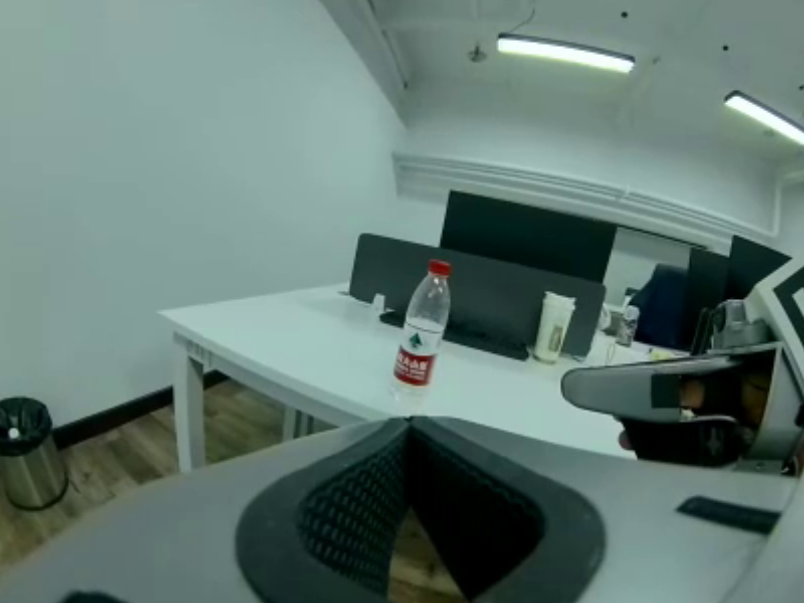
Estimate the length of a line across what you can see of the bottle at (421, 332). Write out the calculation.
True size ≈ 21.0 cm
Edge pixels: (405, 390), (443, 261)
Size in the image = √((443 - 405)² + (390 - 261)²) = 134 px
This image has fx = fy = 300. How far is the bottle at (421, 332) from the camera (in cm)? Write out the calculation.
Depth = focal length · true size / size in the image = 300 · 21.0 / 134 = 47.0 cm
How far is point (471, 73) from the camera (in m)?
3.413
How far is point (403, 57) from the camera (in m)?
3.322
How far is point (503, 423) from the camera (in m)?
0.459
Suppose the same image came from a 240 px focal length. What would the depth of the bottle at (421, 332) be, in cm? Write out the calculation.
Depth = focal length · true size / size in the image = 240 · 21.0 / 134 = 37.6 cm
